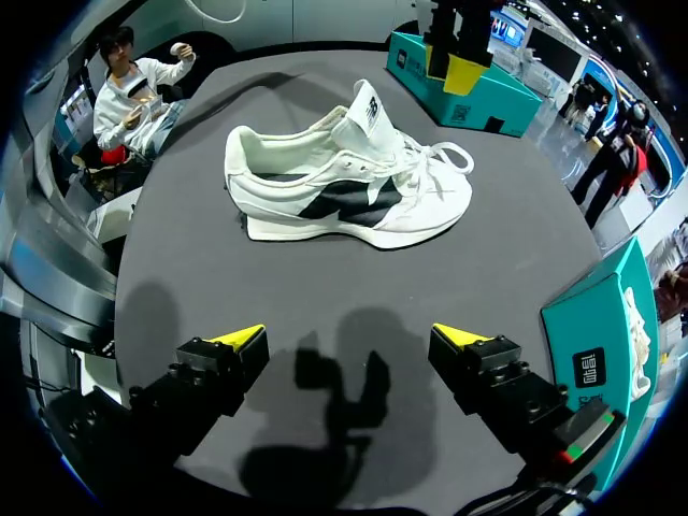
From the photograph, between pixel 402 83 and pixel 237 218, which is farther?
pixel 402 83

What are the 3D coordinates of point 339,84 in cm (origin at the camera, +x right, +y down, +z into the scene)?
(-2.4, -41.2, 46.9)

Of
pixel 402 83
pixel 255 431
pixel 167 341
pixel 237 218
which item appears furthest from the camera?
pixel 402 83

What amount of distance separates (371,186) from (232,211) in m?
0.189

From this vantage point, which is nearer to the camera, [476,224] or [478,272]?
[478,272]

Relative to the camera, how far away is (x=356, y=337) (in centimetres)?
21.7

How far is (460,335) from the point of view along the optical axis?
0.280 feet

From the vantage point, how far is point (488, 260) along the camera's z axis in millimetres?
266

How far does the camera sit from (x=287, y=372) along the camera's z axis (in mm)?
196

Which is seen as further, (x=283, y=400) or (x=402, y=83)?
(x=402, y=83)

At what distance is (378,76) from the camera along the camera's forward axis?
51.5 cm

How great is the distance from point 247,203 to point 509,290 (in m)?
0.333

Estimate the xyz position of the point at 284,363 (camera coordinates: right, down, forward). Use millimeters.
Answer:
(-64, 116, 199)

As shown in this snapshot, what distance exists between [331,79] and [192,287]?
1.904 ft

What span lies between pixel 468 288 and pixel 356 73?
62.5 cm

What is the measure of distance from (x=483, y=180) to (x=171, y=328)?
20.33 inches

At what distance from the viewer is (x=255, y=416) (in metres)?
0.169

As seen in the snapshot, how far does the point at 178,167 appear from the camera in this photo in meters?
0.315

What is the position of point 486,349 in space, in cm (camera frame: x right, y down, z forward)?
(4.9, 3.6, 6.4)

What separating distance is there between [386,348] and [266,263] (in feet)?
0.527

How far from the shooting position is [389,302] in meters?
0.236

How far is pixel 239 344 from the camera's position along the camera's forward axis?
0.263ft

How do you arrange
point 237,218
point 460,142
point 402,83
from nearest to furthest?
point 237,218, point 460,142, point 402,83
